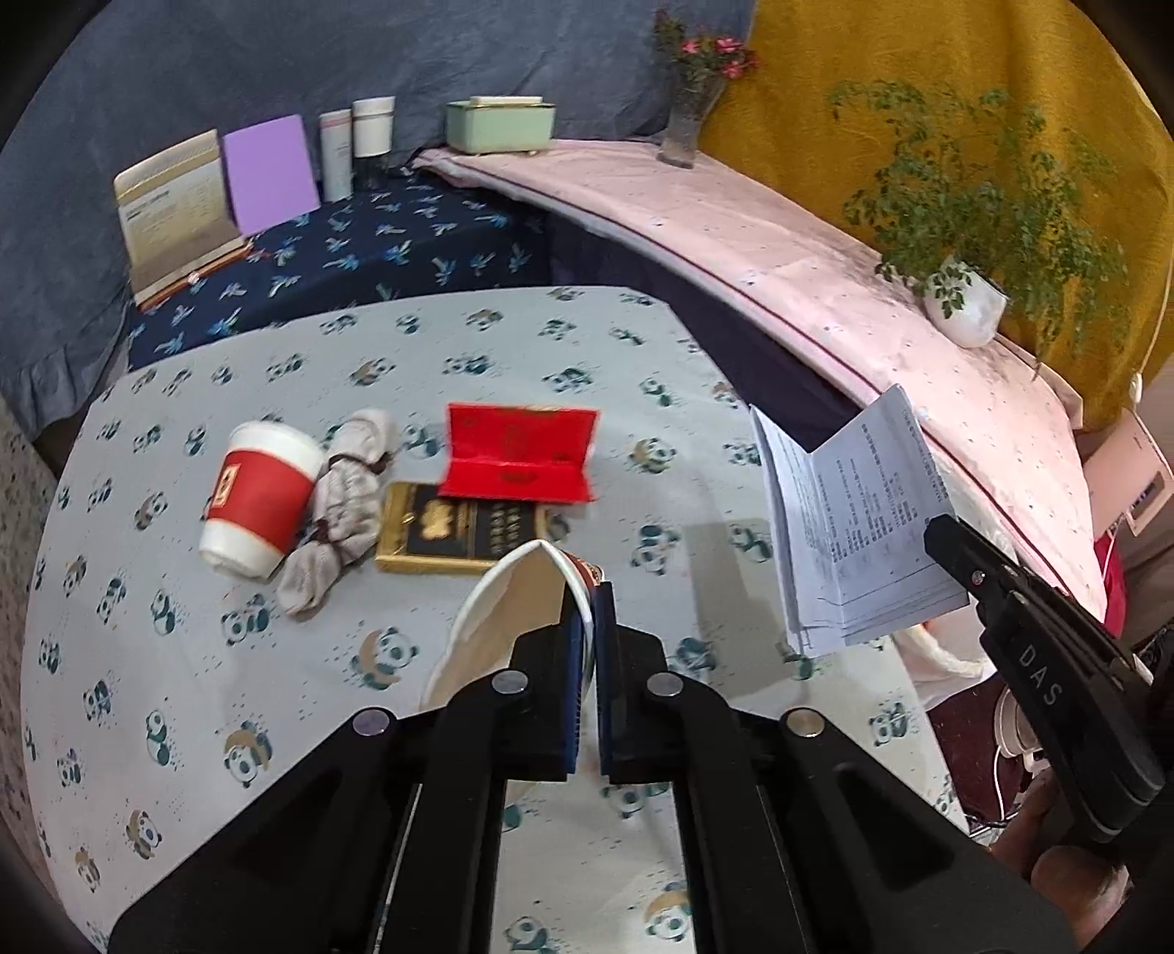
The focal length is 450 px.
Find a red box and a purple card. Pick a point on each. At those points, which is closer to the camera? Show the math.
Red box: pixel (507, 452), depth ≈ 28.1 cm
Purple card: pixel (266, 157), depth ≈ 50.1 cm
Compare the depths: 28.1 < 50.1
Closer to the camera: red box
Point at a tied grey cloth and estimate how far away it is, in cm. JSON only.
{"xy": [360, 445], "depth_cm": 23.9}
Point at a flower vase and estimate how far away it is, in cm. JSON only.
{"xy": [695, 100], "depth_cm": 78.3}
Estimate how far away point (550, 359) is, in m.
0.366
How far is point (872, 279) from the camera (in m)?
0.637
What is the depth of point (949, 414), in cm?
39.6
